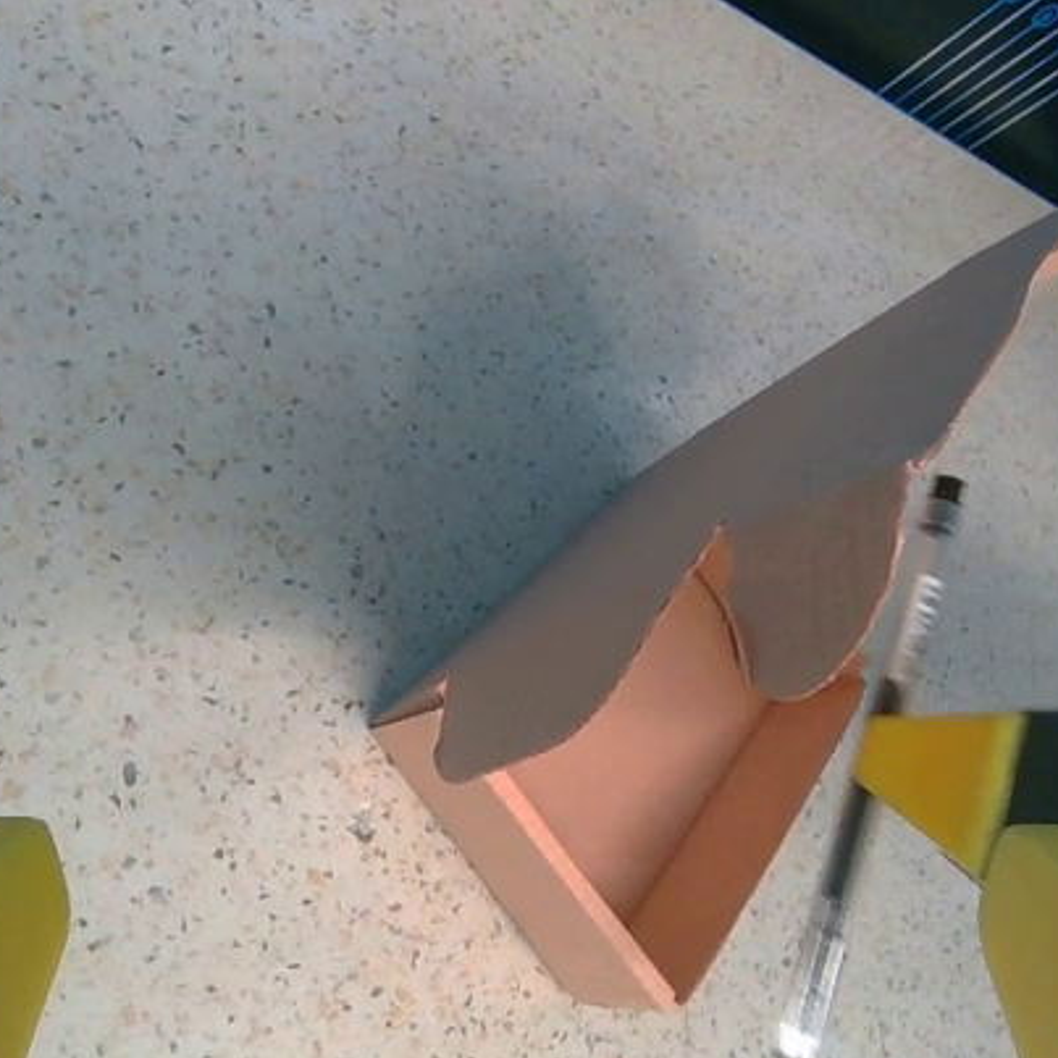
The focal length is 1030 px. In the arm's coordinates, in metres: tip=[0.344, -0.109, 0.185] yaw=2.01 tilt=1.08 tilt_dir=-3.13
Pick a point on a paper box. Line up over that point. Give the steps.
Paper box: at (620, 744)
Spot straight below the gripper: (28, 941)
Gap right in the image ~ 0.171 m
Gap up in the image ~ 0.067 m
Image right, in the arm's axes = (cos(yaw), sin(yaw)) = (cos(2.01), sin(2.01)) = (-0.425, 0.905)
Image up, in the arm's axes = (-sin(yaw), cos(yaw)) = (-0.905, -0.425)
Move = gap right * image right + gap up * image up = 0.171 * (-0.425, 0.905) + 0.067 * (-0.905, -0.425) = (-0.133, 0.126) m
Target = tip + move = (0.344, -0.109) + (-0.133, 0.126) = (0.211, 0.017) m
Length of the move = sqrt((-0.133)**2 + 0.126**2) = 0.183 m
Lined up before moving (within 0.02 m)? 0.183 >= 0.02, so no
